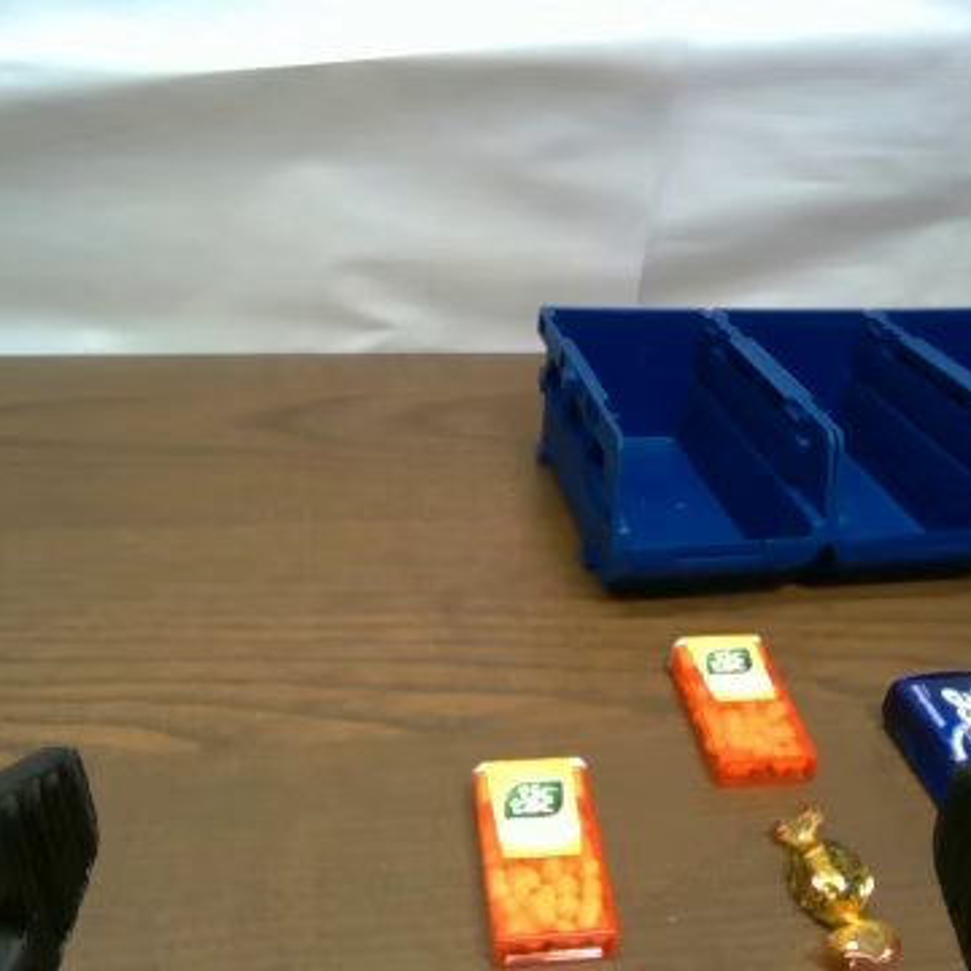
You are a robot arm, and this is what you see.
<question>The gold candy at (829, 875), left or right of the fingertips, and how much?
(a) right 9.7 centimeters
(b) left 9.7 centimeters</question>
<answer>(a) right 9.7 centimeters</answer>
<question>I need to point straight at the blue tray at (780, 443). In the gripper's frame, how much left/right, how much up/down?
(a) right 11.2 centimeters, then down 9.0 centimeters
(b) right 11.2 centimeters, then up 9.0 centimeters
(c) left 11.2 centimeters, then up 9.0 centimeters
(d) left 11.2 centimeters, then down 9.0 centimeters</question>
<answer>(a) right 11.2 centimeters, then down 9.0 centimeters</answer>
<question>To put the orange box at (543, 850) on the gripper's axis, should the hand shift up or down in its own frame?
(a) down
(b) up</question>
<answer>(a) down</answer>
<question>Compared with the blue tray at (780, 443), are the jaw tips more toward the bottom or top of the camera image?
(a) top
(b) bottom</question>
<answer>(b) bottom</answer>
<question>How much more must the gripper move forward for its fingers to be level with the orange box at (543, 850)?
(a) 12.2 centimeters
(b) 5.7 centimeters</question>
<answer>(a) 12.2 centimeters</answer>
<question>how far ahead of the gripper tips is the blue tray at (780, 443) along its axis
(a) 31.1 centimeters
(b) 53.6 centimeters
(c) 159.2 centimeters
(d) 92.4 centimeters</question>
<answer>(a) 31.1 centimeters</answer>
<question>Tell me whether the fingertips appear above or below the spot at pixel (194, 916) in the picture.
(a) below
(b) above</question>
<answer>(b) above</answer>
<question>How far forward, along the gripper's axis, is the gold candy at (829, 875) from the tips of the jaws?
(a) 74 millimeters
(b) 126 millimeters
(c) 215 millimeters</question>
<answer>(b) 126 millimeters</answer>
